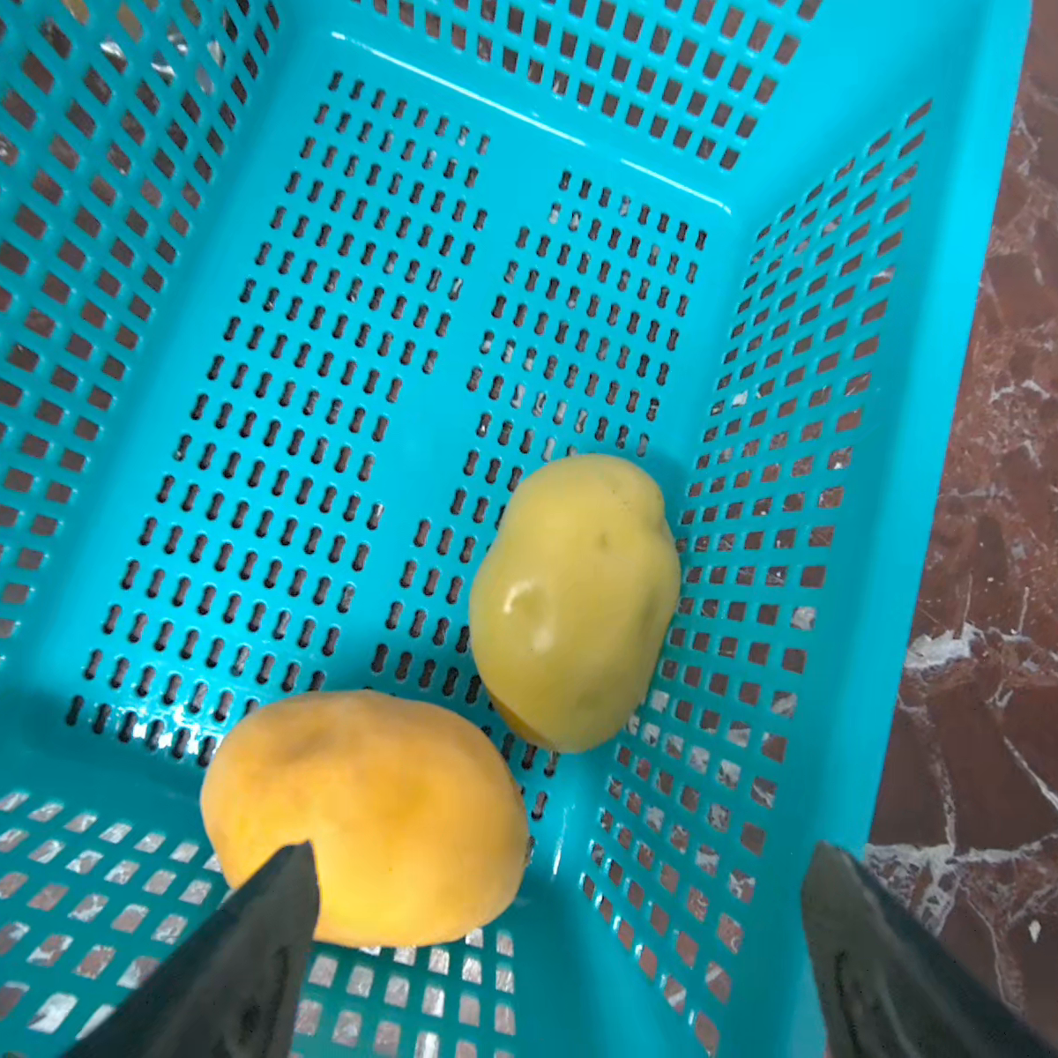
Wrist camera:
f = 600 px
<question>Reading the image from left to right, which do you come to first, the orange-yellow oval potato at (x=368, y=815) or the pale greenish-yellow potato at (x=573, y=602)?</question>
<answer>The orange-yellow oval potato.</answer>
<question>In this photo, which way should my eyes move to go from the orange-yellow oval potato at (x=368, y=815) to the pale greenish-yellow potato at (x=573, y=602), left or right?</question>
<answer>Right.</answer>
